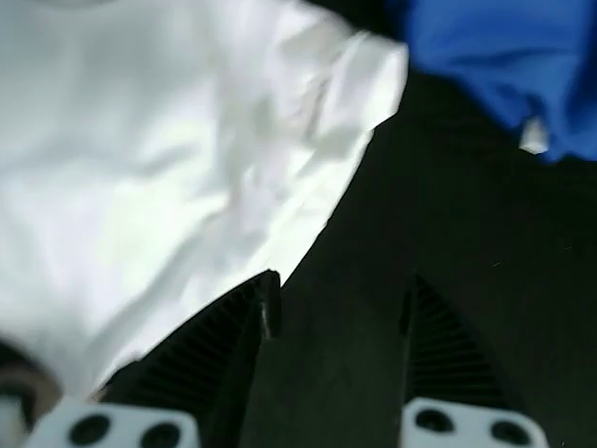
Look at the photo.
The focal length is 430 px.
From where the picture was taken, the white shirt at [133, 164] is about 0.215 meters away.
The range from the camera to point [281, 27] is 0.228 meters.
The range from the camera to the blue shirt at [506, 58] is 0.243 meters.
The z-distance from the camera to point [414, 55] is 0.234 meters.
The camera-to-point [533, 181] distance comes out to 0.288 meters.
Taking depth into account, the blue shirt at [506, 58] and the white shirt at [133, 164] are 0.209 meters apart.
